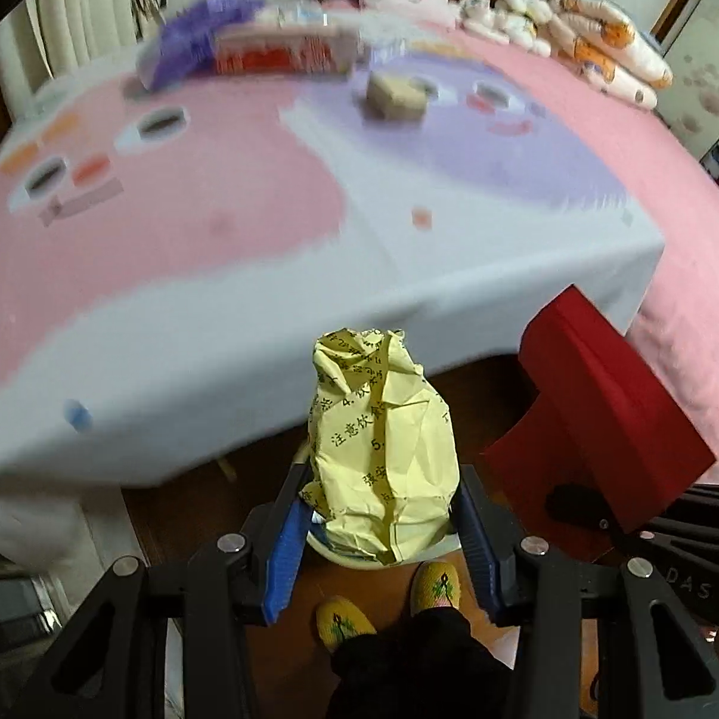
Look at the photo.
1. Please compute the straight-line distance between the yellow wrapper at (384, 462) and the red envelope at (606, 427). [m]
0.070 m
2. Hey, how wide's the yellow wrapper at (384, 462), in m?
0.039 m
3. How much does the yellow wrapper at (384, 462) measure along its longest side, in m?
0.062 m
